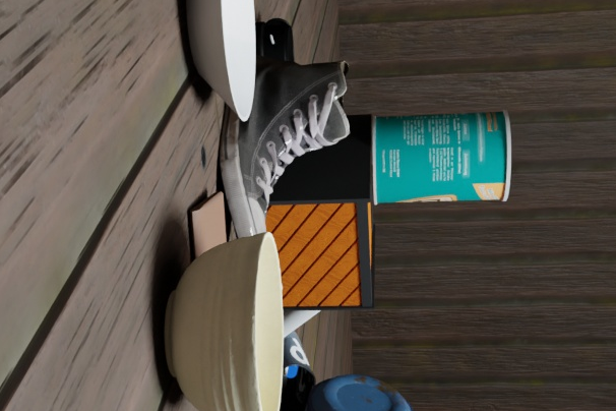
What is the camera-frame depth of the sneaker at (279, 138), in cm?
93.3
